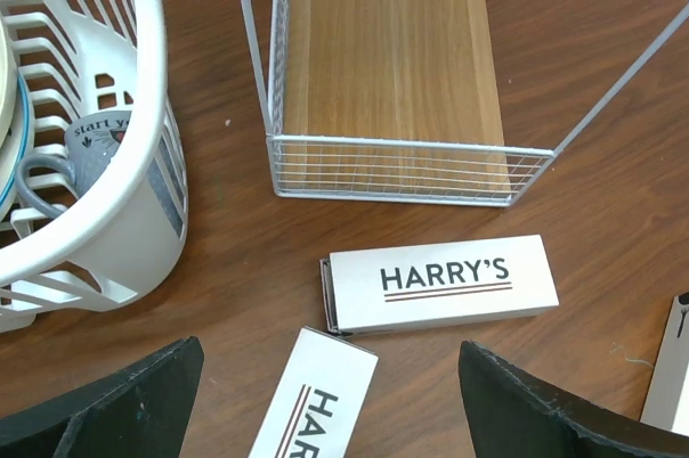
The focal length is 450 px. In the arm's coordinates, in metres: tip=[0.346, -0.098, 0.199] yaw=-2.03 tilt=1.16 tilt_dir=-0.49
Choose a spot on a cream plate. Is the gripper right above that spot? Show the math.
Cream plate: at (1, 116)
Where the gripper would land: (322, 387)
Error right in the picture ≈ -0.209 m
Error up in the picture ≈ 0.162 m
Picture right, in the arm's axes = (cos(yaw), sin(yaw)) = (cos(-2.03), sin(-2.03)) = (-0.443, -0.896)
Picture up, in the arm's axes = (-sin(yaw), cos(yaw)) = (0.896, -0.443)
Move = error right * picture right + error up * picture up = -0.209 * (-0.443, -0.896) + 0.162 * (0.896, -0.443) = (0.238, 0.115) m
Goal = tip + move = (0.346, -0.098) + (0.238, 0.115) = (0.584, 0.017) m
Length of the move = sqrt(0.238^2 + 0.115^2) = 0.264 m
Lined up (within 0.02 m)? 0.264 >= 0.02, so no
